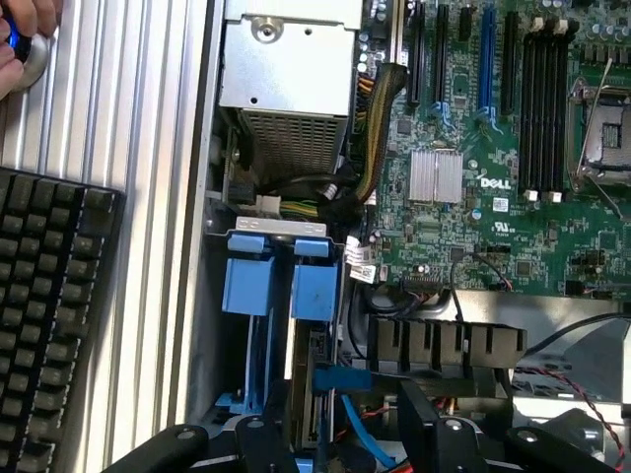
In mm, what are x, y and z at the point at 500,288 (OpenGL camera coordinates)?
(151, -38, -314)

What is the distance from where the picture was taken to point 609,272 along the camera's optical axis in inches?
12.88

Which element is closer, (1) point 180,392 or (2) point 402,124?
(1) point 180,392

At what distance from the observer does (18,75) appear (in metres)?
0.328

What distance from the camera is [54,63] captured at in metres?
0.352

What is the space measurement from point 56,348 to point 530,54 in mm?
463

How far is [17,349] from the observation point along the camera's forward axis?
0.994 ft

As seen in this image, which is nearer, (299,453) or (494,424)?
(299,453)

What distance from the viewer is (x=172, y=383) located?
0.171 metres

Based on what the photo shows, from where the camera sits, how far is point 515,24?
327 millimetres

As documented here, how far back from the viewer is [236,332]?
229 millimetres

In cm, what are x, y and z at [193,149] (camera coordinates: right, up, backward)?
(-5.6, 4.2, -17.8)

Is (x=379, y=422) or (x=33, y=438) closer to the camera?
(x=379, y=422)

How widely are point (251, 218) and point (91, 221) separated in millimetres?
201

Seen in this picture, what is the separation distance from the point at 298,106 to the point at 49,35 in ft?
1.032

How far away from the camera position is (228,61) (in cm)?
18.4

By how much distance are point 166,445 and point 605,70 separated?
1.406 feet

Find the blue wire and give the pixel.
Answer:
(361, 434)
